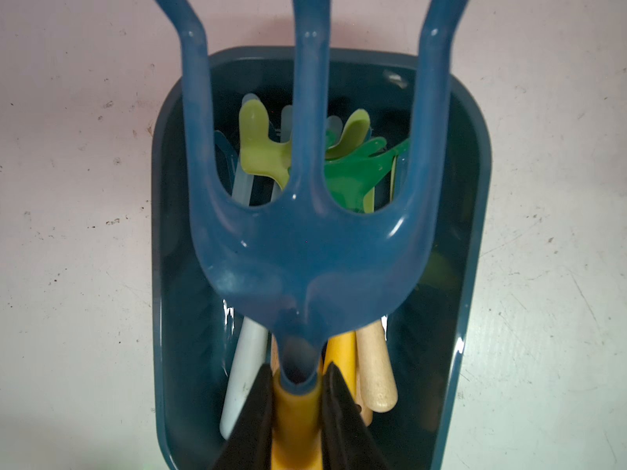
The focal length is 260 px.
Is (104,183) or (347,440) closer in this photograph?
(347,440)

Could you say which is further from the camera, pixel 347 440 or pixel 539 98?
pixel 539 98

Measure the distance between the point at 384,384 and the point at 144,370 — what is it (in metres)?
0.198

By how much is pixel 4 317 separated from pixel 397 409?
0.329 m

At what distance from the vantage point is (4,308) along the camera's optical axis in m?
0.210

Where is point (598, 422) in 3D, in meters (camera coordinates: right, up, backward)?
(0.221, -0.137, -0.223)

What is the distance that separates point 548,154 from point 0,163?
407 millimetres

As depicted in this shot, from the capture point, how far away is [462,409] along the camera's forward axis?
0.222m

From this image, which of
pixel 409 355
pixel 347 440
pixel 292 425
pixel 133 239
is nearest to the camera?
pixel 347 440

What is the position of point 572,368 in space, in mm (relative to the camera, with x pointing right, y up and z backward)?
(196, -95, -216)

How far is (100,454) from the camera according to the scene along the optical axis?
232 millimetres

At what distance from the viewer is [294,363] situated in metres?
0.087

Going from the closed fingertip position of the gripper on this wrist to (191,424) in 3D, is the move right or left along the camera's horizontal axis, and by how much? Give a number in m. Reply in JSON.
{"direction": "left", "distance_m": 0.077}

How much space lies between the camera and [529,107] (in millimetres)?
184

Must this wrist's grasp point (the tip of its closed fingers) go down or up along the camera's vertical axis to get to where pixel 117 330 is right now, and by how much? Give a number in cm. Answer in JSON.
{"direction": "down", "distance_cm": 2.7}

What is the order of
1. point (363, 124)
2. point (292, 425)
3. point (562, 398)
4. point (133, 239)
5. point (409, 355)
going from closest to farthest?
1. point (292, 425)
2. point (363, 124)
3. point (409, 355)
4. point (133, 239)
5. point (562, 398)

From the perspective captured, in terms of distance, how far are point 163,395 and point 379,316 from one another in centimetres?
13.7

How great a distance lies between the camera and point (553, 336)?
21.1 cm

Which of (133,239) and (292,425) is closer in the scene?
(292,425)

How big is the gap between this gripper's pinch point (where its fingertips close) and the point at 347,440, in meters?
0.037

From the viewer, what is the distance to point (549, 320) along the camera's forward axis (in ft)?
0.685

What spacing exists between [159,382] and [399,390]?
14.9cm

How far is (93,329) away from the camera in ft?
0.696

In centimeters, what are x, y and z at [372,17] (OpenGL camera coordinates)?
(3.9, 13.5, -17.5)

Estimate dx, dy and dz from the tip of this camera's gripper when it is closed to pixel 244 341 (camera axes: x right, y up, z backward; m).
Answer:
(-0.043, -0.022, -0.090)

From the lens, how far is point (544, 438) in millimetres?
226

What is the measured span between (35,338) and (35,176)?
133mm
